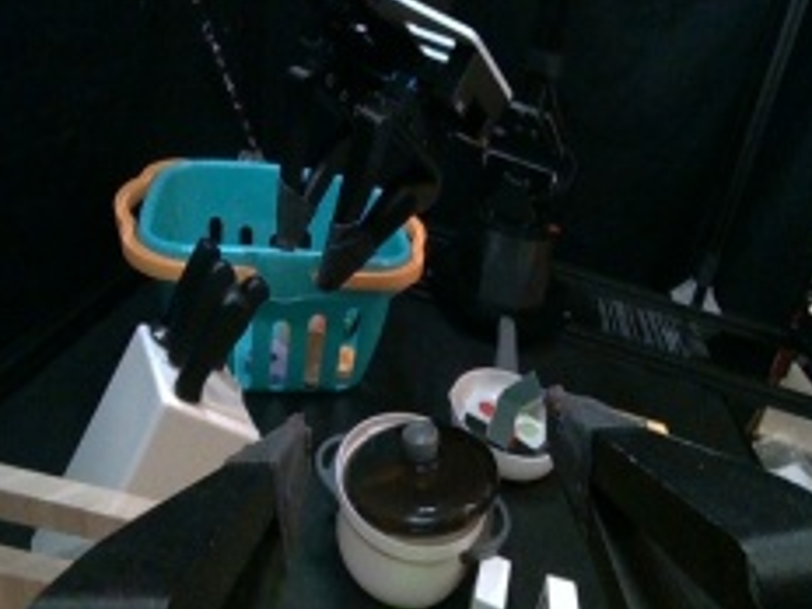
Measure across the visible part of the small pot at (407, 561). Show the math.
Actual size ≈ 10.0 cm
Edge pixels: (338, 529), (496, 484)
Size in the image = sqrt((496 - 338)^2 + (529 - 484)^2) = 164 px
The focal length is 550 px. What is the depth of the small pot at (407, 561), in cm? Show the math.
Distance = focal length * actual size / size in the image = 550 * 10.0 / 164 = 33.5 cm
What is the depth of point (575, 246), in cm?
74.2
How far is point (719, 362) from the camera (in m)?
0.65
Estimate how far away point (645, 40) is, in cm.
65.4
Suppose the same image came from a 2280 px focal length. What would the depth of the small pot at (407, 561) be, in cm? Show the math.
Distance = focal length * actual size / size in the image = 2280 * 10.0 / 164 = 139.0 cm
